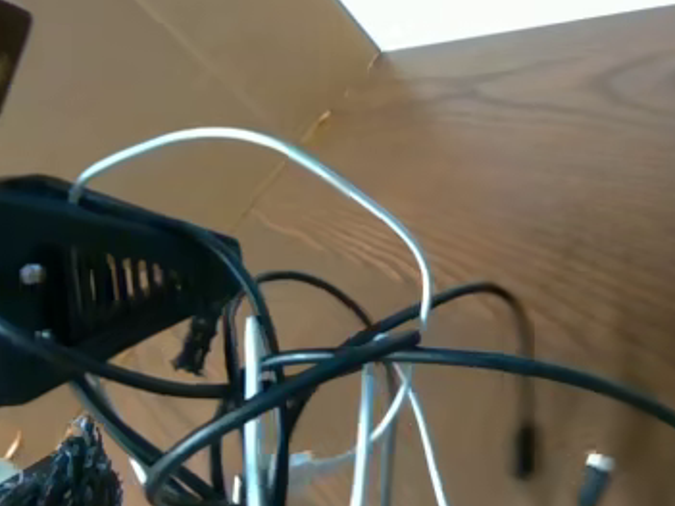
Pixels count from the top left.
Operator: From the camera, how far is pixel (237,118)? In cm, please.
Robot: About 95.2 cm.
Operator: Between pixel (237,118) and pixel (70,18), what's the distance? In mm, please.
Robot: Estimated: 248 mm.
